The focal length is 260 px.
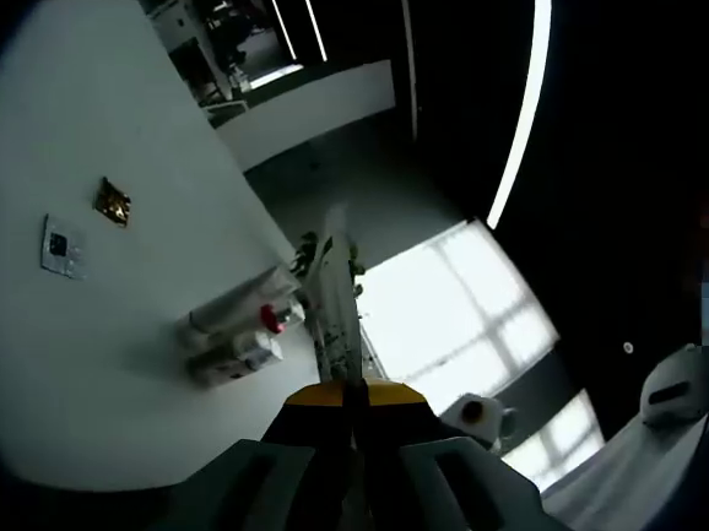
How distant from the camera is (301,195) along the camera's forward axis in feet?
10.58

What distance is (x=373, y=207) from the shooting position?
3.03m

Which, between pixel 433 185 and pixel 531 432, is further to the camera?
pixel 433 185

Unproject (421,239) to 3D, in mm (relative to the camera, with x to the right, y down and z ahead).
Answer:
(738, -282, 2798)

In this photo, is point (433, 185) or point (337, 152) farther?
point (337, 152)

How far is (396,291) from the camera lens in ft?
8.64

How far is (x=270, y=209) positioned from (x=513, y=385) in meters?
3.46

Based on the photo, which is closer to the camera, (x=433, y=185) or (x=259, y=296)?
(x=259, y=296)

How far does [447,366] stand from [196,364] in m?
2.39

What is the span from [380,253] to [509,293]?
1497 millimetres

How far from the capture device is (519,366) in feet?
6.82

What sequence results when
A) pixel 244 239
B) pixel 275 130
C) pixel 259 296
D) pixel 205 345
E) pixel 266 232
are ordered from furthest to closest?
pixel 275 130 → pixel 266 232 → pixel 244 239 → pixel 205 345 → pixel 259 296

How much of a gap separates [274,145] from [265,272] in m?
2.95

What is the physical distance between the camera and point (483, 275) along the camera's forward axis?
2.56 metres

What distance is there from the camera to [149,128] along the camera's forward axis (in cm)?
36.7

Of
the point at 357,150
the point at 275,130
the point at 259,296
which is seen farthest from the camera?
the point at 357,150

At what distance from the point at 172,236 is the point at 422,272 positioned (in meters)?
2.52

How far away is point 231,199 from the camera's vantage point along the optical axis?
2.705 ft

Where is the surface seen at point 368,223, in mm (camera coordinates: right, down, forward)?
(162, -477, 2953)

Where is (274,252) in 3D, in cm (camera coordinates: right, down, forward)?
(-36.9, -6.1, 115.5)

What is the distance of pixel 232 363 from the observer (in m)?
0.28

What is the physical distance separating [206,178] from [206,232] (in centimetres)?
24.1

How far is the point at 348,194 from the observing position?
3.15 m
